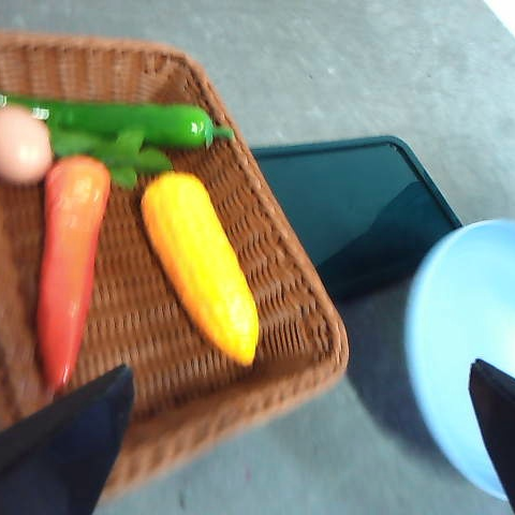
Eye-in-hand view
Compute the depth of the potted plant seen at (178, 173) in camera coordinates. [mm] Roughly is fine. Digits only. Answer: No potted plant in view.
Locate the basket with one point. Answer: (295, 311)
